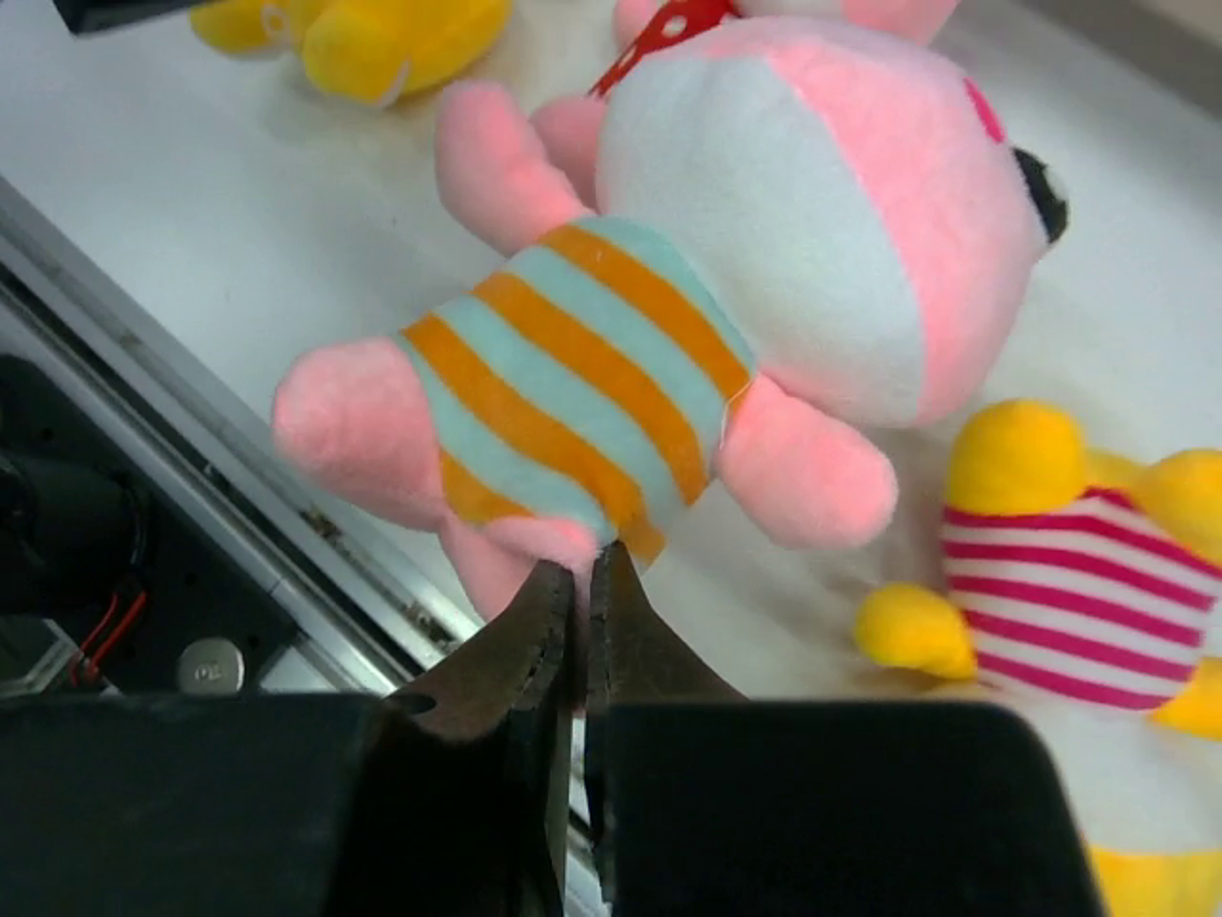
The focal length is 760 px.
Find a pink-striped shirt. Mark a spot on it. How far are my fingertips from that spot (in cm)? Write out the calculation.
Where the fingertips would meet: at (588, 561), depth ≈ 14.9 cm
Pink-striped shirt: at (1083, 602), depth ≈ 22.3 cm
Ahead = object depth − fingertip depth = 22.3 − 14.9 = 7.4 cm
Right of the fingertips ≈ 14.5 cm
Down from the fingertips ≈ 2.2 cm
Distance = √(ahead² + right² + down²) = √(7.4² + 14.5² + 2.2²) = 16.4 cm
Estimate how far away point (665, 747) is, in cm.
3.2
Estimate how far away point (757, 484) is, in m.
0.161
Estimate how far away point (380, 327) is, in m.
0.333
